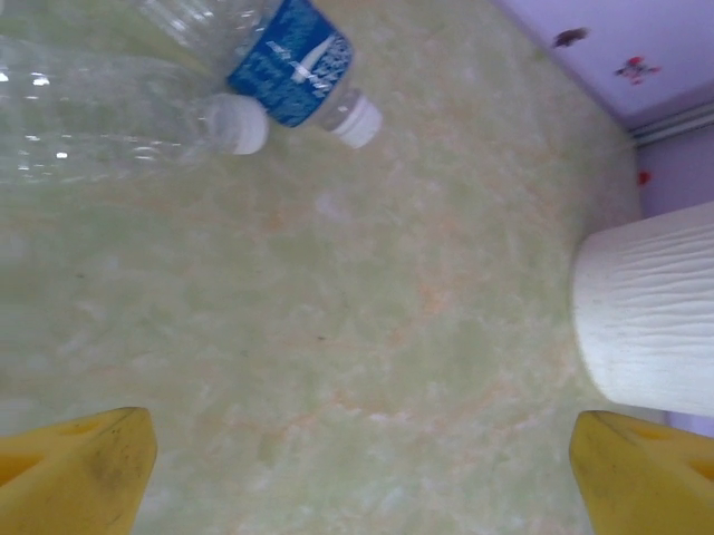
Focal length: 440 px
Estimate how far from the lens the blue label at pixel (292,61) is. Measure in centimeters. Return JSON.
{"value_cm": 22.8}
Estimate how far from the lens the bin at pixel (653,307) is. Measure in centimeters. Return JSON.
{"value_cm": 43.6}
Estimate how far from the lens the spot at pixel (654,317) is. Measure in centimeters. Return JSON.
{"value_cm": 43.5}
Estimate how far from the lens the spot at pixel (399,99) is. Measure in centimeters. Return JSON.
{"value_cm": 36.6}
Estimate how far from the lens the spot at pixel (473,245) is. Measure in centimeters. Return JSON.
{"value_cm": 40.1}
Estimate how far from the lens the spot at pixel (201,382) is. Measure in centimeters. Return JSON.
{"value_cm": 22.8}
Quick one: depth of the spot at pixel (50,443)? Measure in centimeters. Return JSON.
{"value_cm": 7.2}
